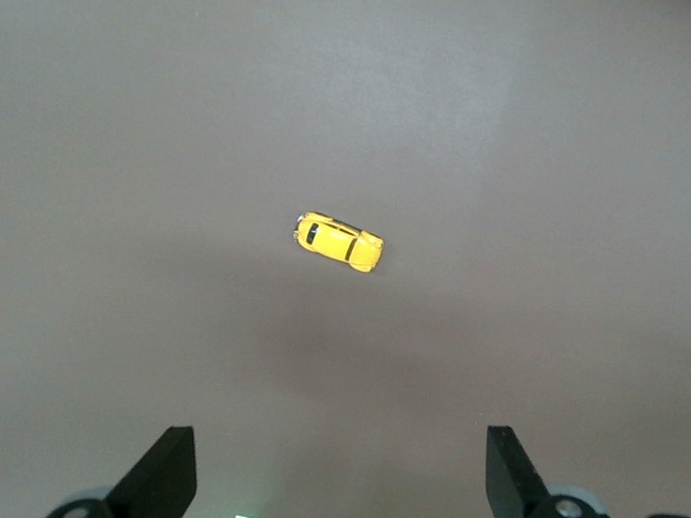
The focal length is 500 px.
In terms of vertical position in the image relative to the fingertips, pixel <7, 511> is further down.
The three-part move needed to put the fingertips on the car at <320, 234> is 5 cm to the left, 4 cm up and 43 cm forward.
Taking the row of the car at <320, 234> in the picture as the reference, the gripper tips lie below it.
